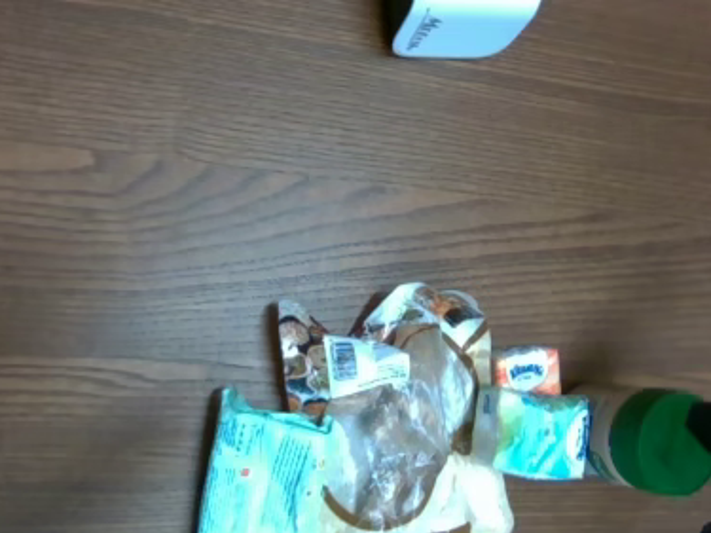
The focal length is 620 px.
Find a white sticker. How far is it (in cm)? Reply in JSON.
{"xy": [366, 367], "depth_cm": 36.5}
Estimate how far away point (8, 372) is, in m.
0.35
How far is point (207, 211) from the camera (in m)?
0.38
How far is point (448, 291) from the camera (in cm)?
42.2
